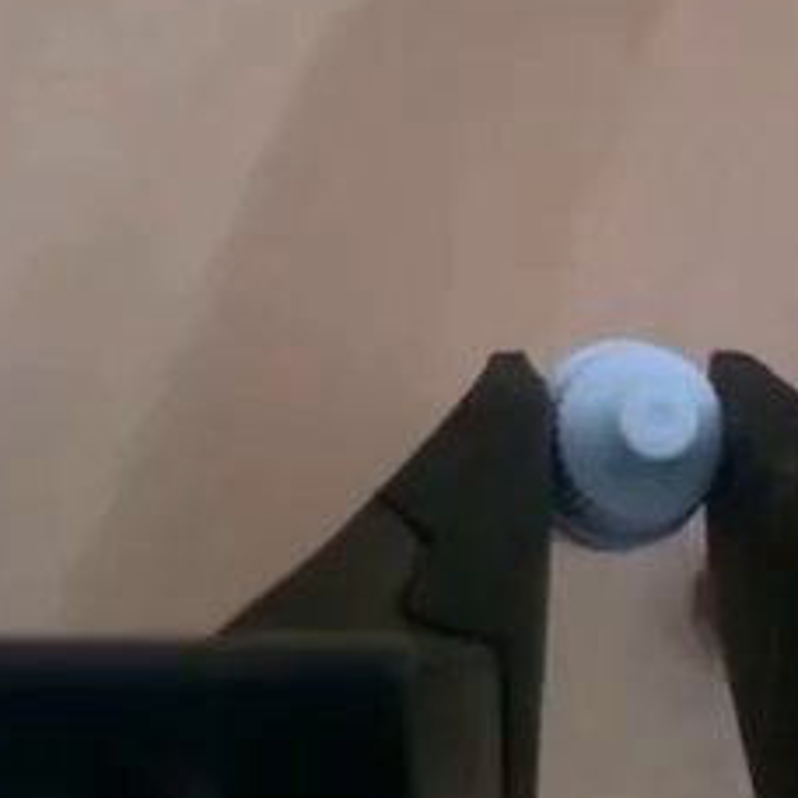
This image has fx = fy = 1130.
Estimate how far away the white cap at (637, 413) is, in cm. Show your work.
Real span ≈ 1.7 cm
Edges: (637, 341), (637, 544)
Span in the image = 544 - 341 = 203 px
Depth = focal length × real span / span in the image = 1130 × 1.7 / 203 = 9.5 cm
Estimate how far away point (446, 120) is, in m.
0.169
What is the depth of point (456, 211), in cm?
16.5
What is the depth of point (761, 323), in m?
0.167
